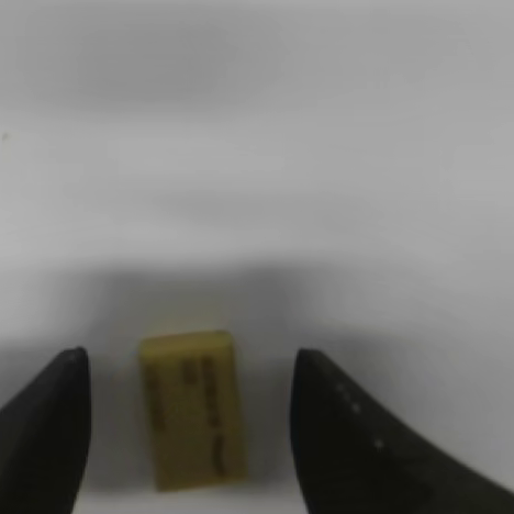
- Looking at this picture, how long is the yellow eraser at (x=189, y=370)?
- 1.3 in.
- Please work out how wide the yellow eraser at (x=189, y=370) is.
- 0.8 in.
